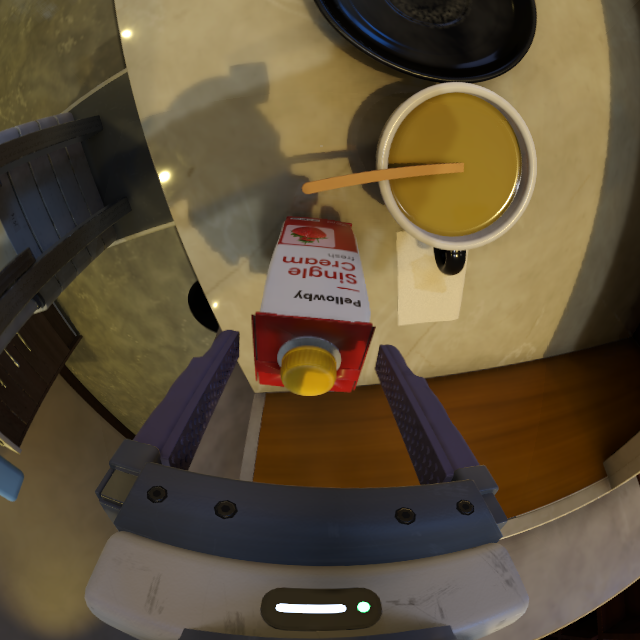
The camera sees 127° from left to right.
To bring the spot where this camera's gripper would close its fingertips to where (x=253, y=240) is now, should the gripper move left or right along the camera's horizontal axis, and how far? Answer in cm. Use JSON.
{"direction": "left", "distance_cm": 4.9}

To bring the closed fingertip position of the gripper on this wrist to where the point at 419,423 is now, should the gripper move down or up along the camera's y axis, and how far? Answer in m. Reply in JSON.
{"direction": "down", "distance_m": 0.021}

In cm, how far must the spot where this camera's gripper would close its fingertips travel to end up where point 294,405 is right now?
20.9

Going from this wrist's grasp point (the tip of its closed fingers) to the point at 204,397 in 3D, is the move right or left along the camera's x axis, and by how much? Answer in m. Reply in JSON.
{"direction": "left", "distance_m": 0.037}

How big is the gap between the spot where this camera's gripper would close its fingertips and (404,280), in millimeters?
132

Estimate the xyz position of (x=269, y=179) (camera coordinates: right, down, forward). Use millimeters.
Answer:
(-38, -106, 198)

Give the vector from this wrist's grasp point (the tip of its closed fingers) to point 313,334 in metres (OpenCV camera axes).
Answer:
(0.003, -0.011, -0.034)

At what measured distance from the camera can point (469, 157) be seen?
0.137 metres

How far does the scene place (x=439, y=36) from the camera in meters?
0.113

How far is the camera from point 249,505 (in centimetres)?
4.9

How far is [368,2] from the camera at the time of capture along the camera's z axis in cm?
10.1

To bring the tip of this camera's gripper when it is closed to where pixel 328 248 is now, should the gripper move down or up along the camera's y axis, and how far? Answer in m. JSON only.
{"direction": "up", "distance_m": 0.063}

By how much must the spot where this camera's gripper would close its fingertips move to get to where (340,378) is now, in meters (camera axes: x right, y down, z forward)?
(0.017, 0.013, -0.014)

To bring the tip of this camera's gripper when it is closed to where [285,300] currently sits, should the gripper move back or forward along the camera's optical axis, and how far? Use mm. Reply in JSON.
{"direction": "back", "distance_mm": 33}

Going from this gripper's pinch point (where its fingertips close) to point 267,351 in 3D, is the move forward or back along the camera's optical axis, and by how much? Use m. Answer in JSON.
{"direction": "back", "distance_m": 0.026}

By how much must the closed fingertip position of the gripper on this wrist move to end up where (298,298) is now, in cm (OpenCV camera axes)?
(-0.4, -2.8, -3.2)

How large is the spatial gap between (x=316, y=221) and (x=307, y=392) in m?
0.132

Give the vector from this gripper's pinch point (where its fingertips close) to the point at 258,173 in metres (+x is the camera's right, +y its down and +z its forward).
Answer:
(-0.040, -0.128, 0.028)

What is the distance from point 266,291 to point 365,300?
49 mm

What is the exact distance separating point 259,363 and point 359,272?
0.243 ft
